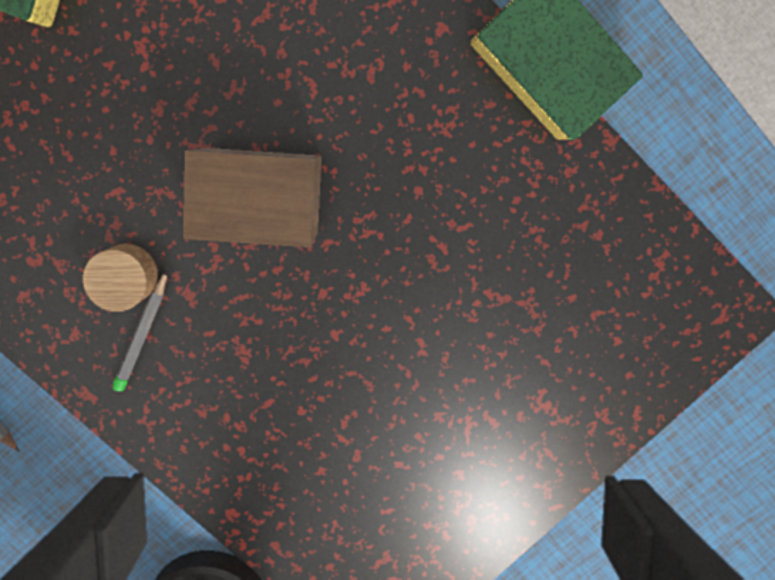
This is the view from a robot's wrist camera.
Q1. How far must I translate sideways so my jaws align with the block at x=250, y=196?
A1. 72 mm to the left

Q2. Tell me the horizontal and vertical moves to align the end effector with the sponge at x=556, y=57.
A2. 106 mm to the right, 123 mm up

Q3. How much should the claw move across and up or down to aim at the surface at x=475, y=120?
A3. 65 mm to the right, 88 mm up

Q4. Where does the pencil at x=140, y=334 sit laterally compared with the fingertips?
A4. 158 mm to the left

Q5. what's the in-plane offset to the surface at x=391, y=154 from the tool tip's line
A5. 11 mm to the right, 66 mm up

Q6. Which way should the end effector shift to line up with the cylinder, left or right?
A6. left

